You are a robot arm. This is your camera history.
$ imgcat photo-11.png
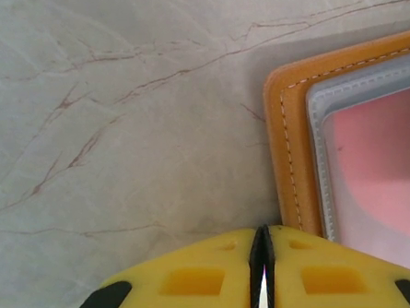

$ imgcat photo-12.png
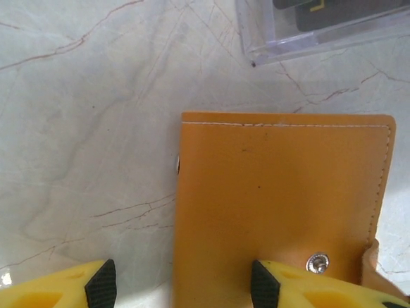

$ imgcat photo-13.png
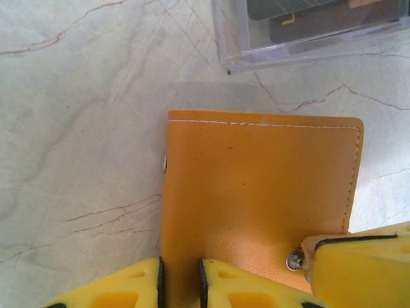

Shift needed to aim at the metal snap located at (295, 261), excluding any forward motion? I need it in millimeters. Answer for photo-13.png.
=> right by 40, then up by 0
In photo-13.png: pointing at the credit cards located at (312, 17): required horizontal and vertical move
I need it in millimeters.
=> right by 40, then up by 78
